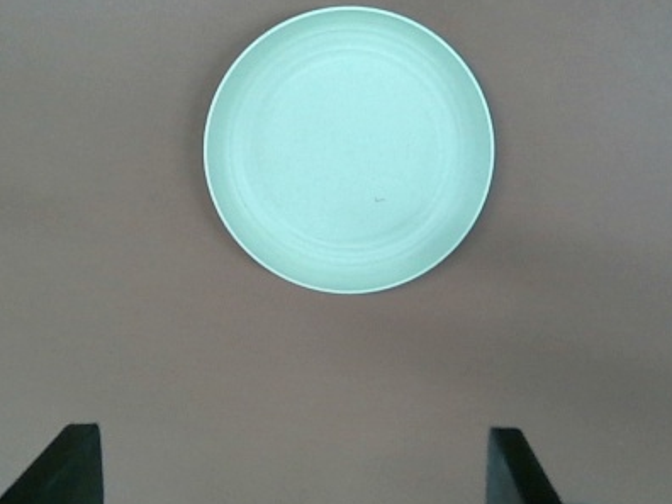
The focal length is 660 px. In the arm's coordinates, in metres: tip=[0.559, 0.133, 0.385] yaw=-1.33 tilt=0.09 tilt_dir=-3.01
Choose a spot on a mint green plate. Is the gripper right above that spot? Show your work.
Mint green plate: pixel (348, 140)
Spot straight below the gripper: (329, 182)
Error right in the picture ≈ 0.015 m
Error up in the picture ≈ 0.033 m
Picture right, in the arm's axes = (cos(yaw), sin(yaw)) = (cos(-1.33), sin(-1.33)) = (0.238, -0.971)
Picture up, in the arm's axes = (-sin(yaw), cos(yaw)) = (0.971, 0.238)
Move = error right × picture right + error up × picture up = 0.015 × (0.238, -0.971) + 0.033 × (0.971, 0.238) = (0.036, -0.007) m
New position = tip + move = (0.559, 0.133) + (0.036, -0.007) = (0.595, 0.126) m
Length of the move = √(0.036² + (-0.007)²) = 0.037 m
Lined up (within 0.02 m)? 0.037 ≥ 0.02, so no
